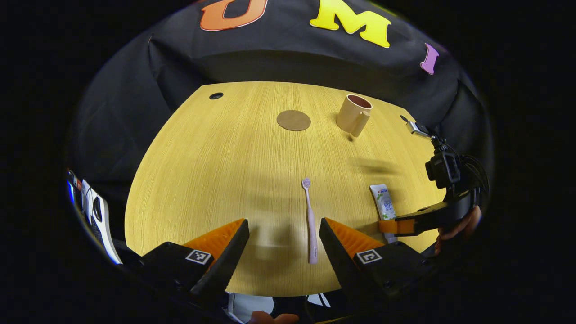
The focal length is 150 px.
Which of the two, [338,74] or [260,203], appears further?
[338,74]

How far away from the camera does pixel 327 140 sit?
1.147ft

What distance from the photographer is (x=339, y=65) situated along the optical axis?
0.432m

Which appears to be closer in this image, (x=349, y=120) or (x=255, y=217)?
(x=255, y=217)

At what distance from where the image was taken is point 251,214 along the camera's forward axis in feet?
0.763

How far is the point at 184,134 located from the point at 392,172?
581 millimetres

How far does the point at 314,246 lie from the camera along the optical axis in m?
0.202

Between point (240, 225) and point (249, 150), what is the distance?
0.213m

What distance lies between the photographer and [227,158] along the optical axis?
292mm

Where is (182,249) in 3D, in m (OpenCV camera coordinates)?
(-0.074, 0.066, 0.062)

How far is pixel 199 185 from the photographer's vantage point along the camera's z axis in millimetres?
250

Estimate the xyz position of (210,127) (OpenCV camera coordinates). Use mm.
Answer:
(-213, -118, 341)

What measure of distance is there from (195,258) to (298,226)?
0.641 feet

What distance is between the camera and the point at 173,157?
27.5 centimetres

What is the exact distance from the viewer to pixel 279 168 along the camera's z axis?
0.952ft

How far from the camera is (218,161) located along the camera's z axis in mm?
286

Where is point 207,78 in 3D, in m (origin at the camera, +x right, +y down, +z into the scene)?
(-0.356, -0.435, 0.451)

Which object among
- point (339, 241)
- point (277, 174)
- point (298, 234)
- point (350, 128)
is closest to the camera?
point (339, 241)

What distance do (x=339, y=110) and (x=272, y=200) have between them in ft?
1.293

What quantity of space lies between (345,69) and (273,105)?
382 mm

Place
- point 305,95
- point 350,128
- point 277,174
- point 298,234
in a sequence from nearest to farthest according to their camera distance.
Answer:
point 298,234 < point 277,174 < point 350,128 < point 305,95

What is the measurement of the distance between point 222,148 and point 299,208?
0.729ft

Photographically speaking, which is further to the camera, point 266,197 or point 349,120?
point 349,120
